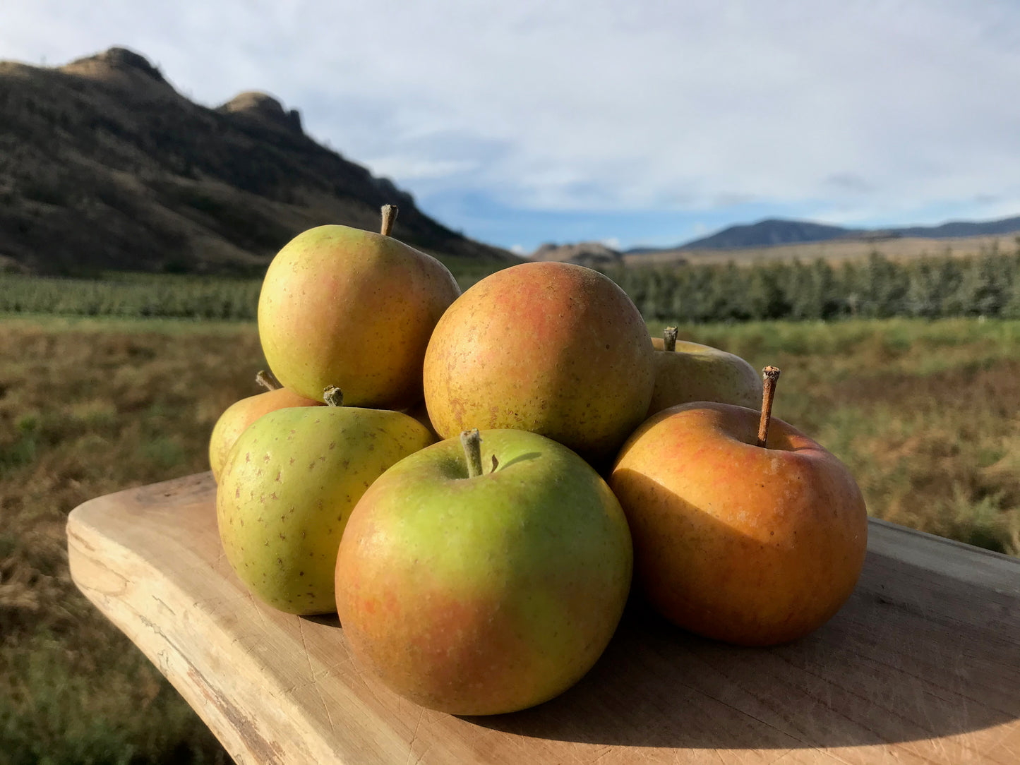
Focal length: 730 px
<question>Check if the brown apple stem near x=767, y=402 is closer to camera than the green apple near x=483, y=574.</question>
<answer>No</answer>
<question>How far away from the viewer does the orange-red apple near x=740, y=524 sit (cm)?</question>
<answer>18.8 cm from the camera.</answer>
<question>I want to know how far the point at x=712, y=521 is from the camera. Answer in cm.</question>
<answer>It's 19.0 cm away.</answer>
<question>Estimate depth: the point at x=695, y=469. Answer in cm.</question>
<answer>19.6 cm, roughly.</answer>
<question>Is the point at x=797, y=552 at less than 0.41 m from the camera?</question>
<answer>Yes</answer>
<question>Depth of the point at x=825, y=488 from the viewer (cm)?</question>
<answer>The depth is 19.3 cm.</answer>
